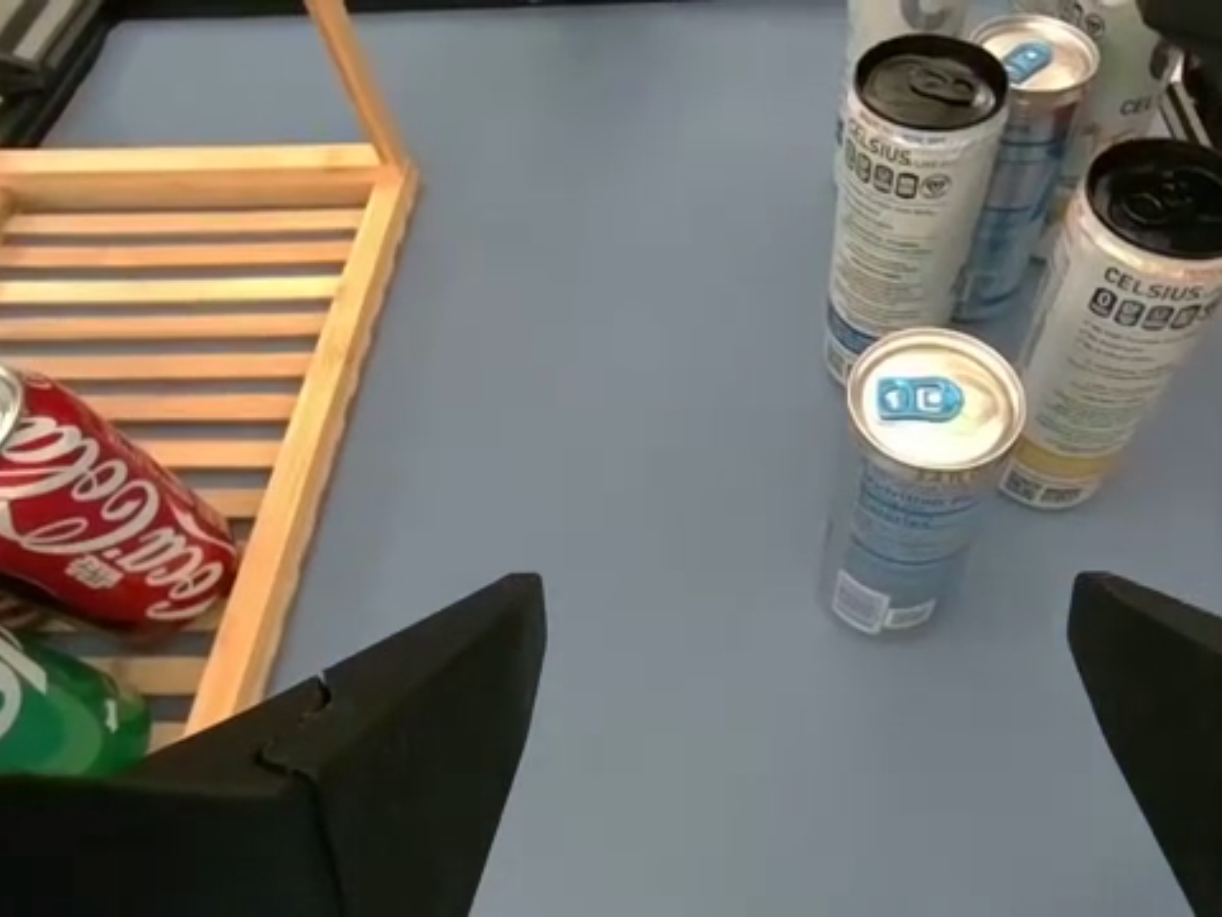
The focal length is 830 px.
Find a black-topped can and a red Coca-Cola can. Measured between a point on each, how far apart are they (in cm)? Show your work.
Black-topped can: at (1164, 227), depth ≈ 25.1 cm
Red Coca-Cola can: at (49, 508), depth ≈ 26.0 cm
Offset across the image ≈ 36.1 cm
Depth offset = 26.0 - 25.1 = 0.9 cm
Straight-line distance = sqrt(offset across the image^2 + depth offset^2) = sqrt(36.1^2 + 0.9^2) = 36.1 cm
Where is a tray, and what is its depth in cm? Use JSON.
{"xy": [161, 271], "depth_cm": 45.6}
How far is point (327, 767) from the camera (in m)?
0.060
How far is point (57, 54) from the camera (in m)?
0.546
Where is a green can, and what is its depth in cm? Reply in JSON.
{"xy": [21, 711], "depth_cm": 24.9}
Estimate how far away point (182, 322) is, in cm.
43.0
